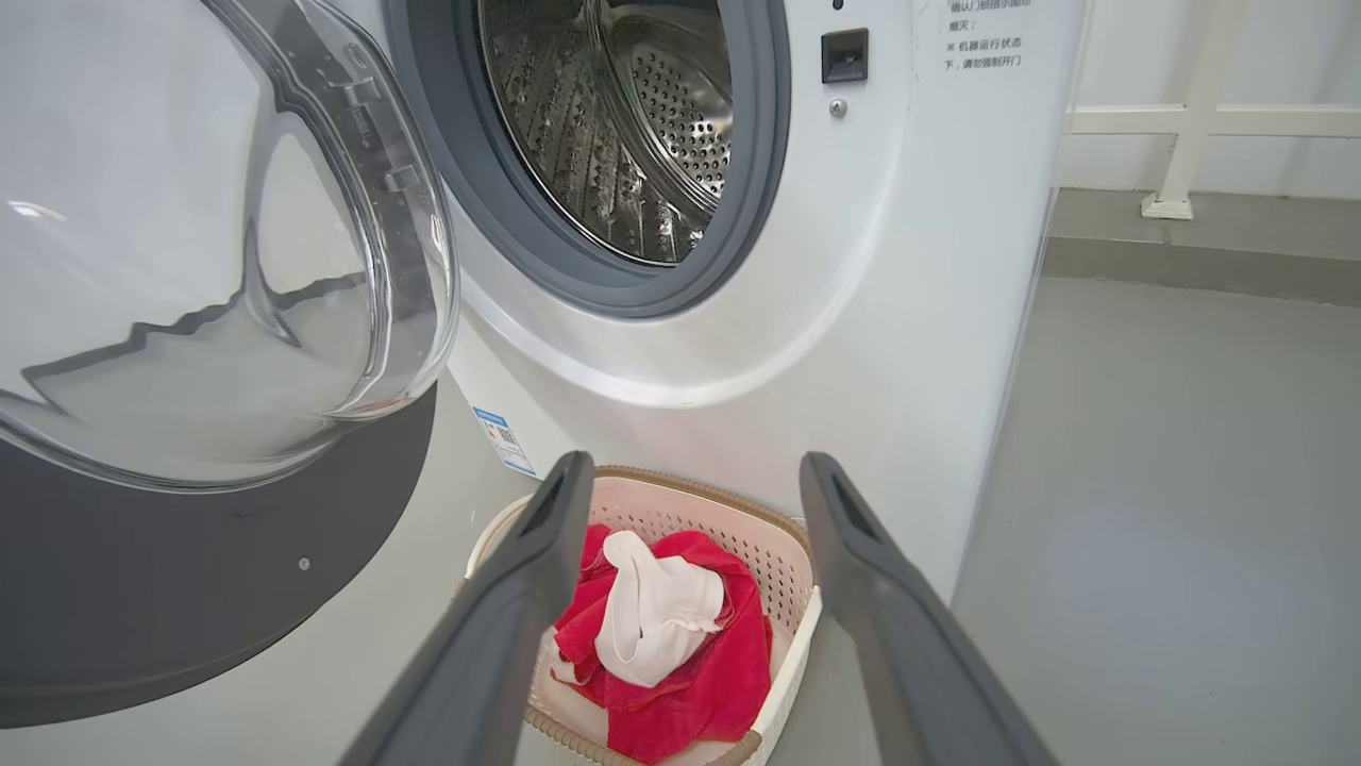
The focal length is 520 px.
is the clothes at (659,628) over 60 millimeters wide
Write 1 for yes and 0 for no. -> 1
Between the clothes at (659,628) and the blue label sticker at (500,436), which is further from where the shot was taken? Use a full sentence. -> Depth comparison of the blue label sticker at (500,436) and the clothes at (659,628): the farther is the blue label sticker.
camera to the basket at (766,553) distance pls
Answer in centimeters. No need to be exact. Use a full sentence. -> From where the picture was taken, the basket at (766,553) is about 50 centimeters away.
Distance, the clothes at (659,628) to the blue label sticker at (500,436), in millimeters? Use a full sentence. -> The actual distance between the clothes at (659,628) and the blue label sticker at (500,436) is close to 409 millimeters.
